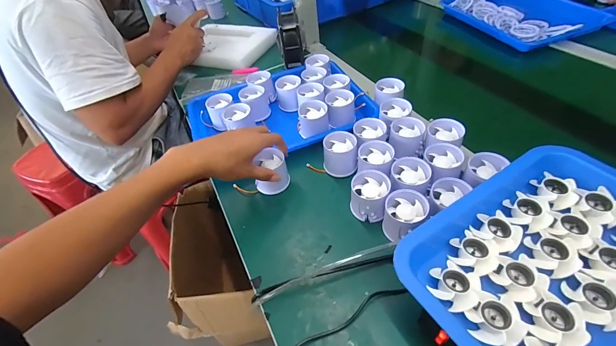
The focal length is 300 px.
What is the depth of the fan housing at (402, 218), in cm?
39.0
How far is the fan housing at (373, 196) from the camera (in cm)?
41.7
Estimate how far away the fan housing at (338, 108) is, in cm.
55.9
